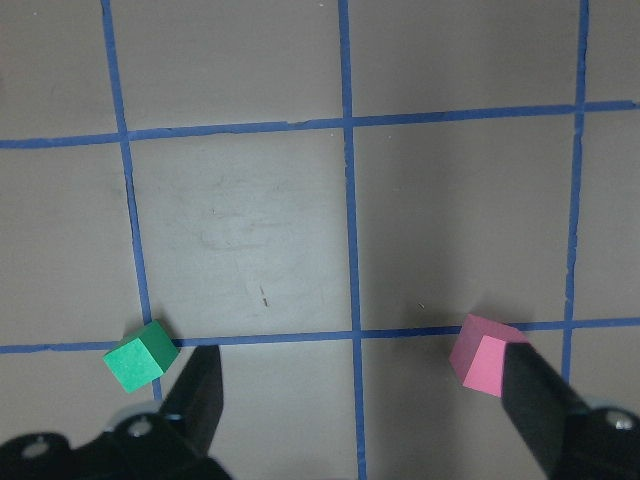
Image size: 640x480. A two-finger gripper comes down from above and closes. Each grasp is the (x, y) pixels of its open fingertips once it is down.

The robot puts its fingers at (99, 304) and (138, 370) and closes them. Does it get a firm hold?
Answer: No

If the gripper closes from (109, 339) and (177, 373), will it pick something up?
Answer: Yes

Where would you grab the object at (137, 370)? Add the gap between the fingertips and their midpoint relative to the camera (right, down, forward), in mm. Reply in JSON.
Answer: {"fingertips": [[124, 320], [163, 382]], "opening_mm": 84, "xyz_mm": [-207, 128, 528]}

